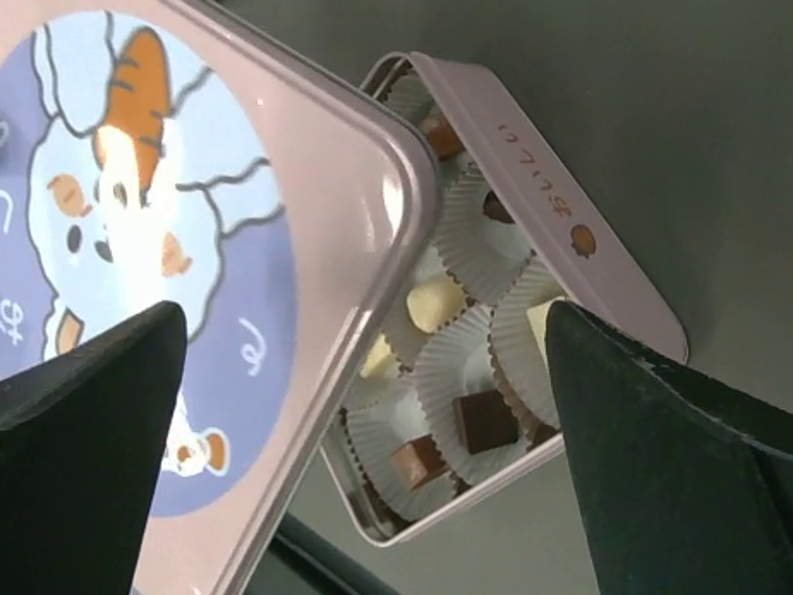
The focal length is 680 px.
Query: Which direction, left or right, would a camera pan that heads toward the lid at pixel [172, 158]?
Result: Left.
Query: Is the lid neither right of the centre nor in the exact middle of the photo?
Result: Yes.
